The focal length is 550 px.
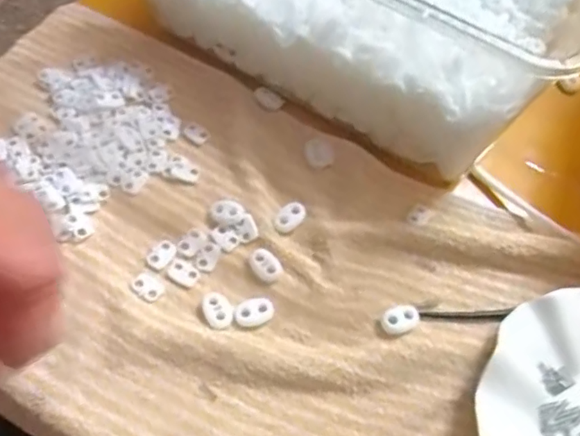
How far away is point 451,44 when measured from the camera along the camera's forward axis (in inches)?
12.39

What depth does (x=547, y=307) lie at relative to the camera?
1.037 ft

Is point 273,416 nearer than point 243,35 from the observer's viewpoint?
Yes

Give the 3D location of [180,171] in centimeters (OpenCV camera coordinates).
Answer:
(-7.3, -3.1, 37.1)

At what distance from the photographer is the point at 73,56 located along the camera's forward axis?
416 mm

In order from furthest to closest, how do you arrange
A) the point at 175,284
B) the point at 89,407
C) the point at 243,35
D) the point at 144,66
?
the point at 144,66 → the point at 243,35 → the point at 175,284 → the point at 89,407

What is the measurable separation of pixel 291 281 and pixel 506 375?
5.14 inches

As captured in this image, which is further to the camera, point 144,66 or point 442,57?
point 144,66

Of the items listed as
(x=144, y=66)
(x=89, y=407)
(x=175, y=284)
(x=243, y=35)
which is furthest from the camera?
(x=144, y=66)

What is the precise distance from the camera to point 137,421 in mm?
296

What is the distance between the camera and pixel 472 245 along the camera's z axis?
0.344 meters

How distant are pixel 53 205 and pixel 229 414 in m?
0.168

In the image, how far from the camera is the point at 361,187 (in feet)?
1.211

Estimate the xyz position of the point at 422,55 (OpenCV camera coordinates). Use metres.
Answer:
(0.076, -0.094, 0.320)

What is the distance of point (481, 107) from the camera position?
30.2 centimetres

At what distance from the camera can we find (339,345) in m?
0.321

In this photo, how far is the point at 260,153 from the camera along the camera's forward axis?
382 mm

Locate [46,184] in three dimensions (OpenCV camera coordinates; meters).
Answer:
(-0.157, -0.022, 0.357)

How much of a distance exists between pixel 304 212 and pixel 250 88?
0.109 m

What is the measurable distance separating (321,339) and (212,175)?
0.425 ft

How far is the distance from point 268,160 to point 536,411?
22.3 centimetres

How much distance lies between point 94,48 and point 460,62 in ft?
0.889

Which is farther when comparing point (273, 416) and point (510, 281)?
point (510, 281)
